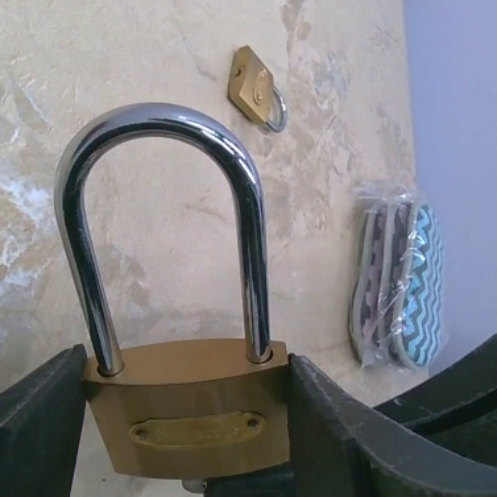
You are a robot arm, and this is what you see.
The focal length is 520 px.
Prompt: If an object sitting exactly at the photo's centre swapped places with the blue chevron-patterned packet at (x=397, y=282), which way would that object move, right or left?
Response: right

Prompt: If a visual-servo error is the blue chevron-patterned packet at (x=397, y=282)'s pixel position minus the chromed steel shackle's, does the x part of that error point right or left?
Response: right

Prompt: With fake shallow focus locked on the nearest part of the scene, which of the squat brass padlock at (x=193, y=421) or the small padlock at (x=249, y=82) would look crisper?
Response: the squat brass padlock

